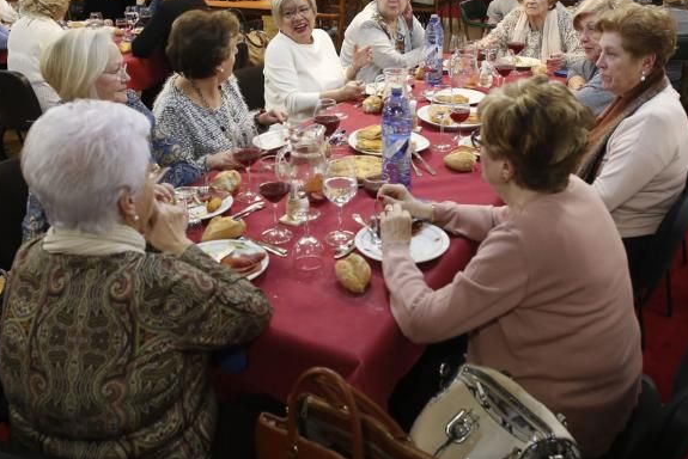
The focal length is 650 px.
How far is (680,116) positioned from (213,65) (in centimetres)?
171

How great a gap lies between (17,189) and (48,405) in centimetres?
112

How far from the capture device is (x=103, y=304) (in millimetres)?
1249

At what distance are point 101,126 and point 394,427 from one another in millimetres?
809

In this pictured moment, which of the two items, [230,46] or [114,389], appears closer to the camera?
[114,389]

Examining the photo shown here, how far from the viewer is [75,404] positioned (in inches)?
49.7

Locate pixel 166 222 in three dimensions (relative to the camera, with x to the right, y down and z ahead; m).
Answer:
(-0.42, -0.02, 1.54)

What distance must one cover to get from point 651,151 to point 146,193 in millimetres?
1654

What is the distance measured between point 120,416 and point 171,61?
62.9 inches

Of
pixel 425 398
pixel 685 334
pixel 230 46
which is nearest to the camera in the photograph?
pixel 425 398

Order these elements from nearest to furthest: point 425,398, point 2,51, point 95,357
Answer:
point 95,357
point 425,398
point 2,51

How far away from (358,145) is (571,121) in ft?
3.87

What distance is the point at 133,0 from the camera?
6097 mm

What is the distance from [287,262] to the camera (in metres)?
1.79

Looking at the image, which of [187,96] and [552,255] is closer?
[552,255]

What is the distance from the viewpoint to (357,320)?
157 centimetres

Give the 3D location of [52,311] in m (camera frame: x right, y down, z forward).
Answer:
(-0.56, 0.15, 1.27)

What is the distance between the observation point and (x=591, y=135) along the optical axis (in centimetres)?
252

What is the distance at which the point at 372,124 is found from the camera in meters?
2.86

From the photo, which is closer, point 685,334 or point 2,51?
point 685,334

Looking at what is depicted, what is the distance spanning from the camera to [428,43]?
3715 millimetres

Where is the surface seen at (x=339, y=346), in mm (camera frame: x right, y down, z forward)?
(-11, 257, 1481)

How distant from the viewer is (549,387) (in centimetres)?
156
